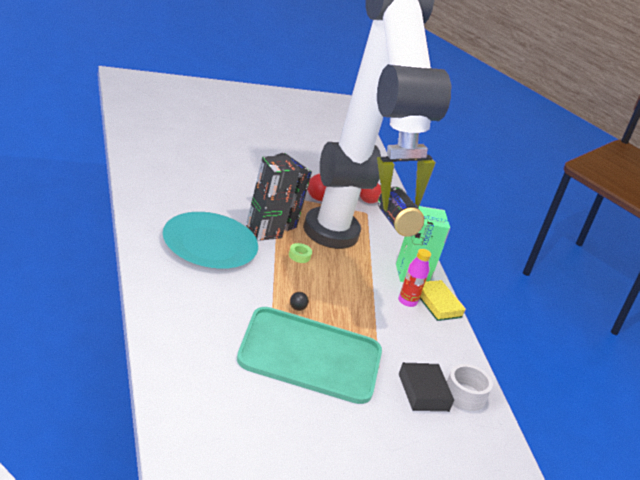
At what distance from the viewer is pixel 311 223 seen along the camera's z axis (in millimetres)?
2693

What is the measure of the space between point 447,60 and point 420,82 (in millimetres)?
3328

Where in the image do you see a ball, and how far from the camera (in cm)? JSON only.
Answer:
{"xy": [299, 301], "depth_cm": 242.5}

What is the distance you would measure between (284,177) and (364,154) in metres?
0.194

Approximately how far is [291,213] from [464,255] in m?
1.461

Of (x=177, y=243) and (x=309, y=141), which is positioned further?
(x=309, y=141)

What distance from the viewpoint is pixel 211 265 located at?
98.07 inches

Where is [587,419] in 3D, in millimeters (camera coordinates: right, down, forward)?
(818, 549, 3396)

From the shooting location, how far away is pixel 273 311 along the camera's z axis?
241.3 centimetres

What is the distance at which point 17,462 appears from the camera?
2.730m

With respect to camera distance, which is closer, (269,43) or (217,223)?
(217,223)

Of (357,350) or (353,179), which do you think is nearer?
(357,350)

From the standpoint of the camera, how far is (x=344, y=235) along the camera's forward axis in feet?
8.805

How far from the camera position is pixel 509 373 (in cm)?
349.3

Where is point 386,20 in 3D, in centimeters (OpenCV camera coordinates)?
(14.0, -46.3, 234.1)

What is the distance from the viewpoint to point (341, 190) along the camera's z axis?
8.625 feet

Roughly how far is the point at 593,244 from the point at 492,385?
2.111 m

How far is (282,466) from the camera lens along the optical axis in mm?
2053
